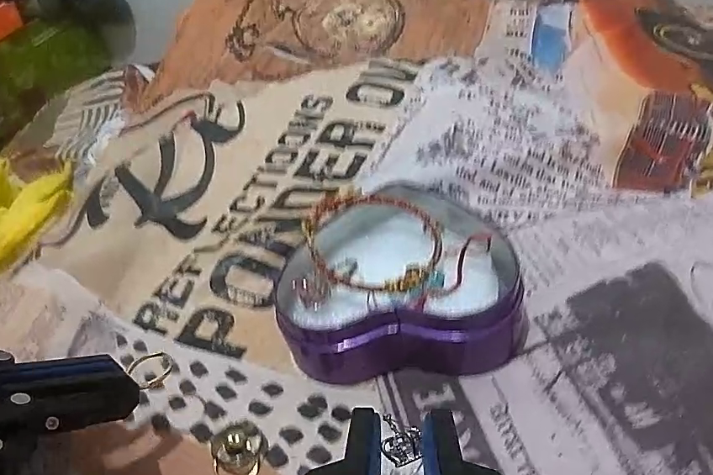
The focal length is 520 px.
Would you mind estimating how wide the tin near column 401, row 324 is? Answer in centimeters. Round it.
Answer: About 10 centimeters
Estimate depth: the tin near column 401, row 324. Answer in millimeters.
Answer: About 196 millimeters
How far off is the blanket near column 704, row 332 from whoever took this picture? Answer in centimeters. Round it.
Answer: About 19 centimeters
